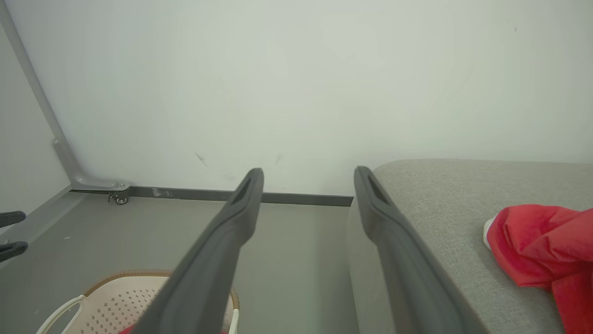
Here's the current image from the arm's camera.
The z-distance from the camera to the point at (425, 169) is 42.6 cm.
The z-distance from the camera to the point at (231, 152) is 78.0 cm.
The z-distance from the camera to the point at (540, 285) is 21.2 cm.
